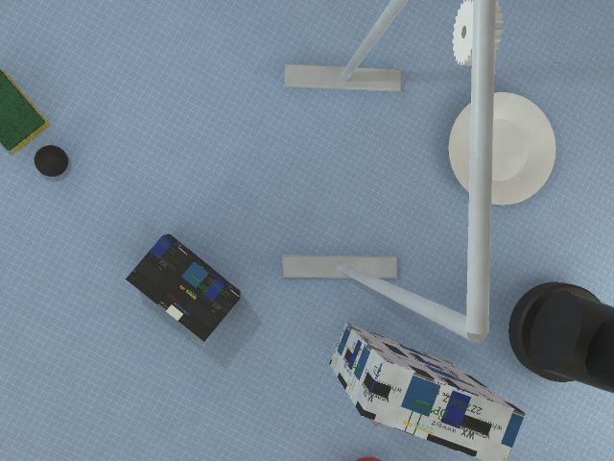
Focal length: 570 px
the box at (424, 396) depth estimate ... 58.9 centimetres
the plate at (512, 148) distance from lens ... 81.5 centimetres
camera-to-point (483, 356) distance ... 82.0 centimetres
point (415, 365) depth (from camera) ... 63.7 centimetres
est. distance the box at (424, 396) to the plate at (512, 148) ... 40.2 centimetres
